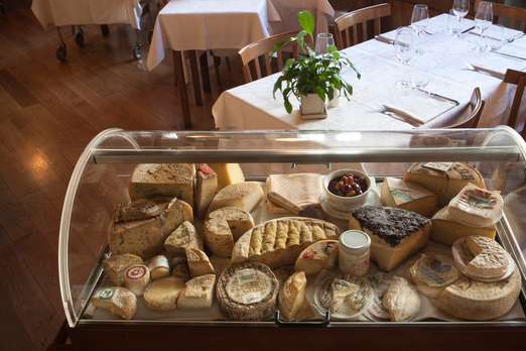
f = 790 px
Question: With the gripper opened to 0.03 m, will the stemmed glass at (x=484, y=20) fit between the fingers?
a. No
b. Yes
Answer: a. No

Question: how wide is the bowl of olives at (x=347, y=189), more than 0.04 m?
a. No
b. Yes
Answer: b. Yes

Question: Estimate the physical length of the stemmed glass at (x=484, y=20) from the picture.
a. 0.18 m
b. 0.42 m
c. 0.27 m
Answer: a. 0.18 m

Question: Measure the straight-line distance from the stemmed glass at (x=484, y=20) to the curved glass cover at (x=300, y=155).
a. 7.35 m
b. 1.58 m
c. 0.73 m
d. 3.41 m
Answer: b. 1.58 m

